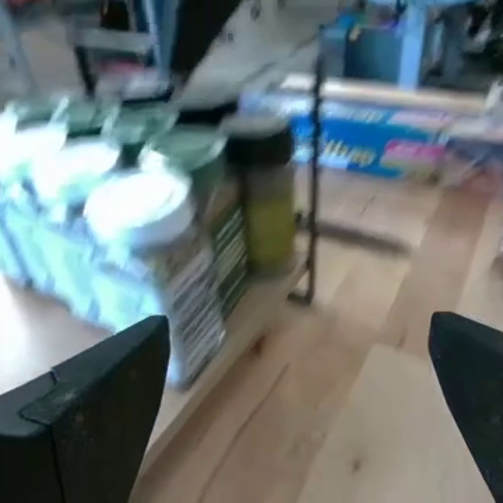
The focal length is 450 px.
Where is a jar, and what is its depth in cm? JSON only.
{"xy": [260, 139], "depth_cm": 24.6}
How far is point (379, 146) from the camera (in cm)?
48.0
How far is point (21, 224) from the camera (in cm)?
27.0
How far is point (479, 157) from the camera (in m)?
0.43
